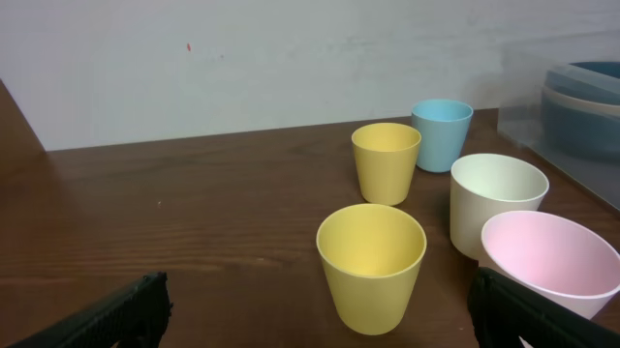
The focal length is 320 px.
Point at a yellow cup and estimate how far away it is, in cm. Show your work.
Position in the image: (371, 237)
Edges: (344, 322), (383, 205)
Span in the image = √((383 − 344)² + (322 − 205)²) = 123 px
True span ≈ 9.8 cm
Depth = focal length × true span / span in the image = 320 × 9.8 / 123 = 25.5 cm
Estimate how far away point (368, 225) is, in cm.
26.2
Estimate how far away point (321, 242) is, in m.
0.233
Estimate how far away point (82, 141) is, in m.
0.616
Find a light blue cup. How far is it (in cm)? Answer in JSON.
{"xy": [447, 127], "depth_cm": 38.1}
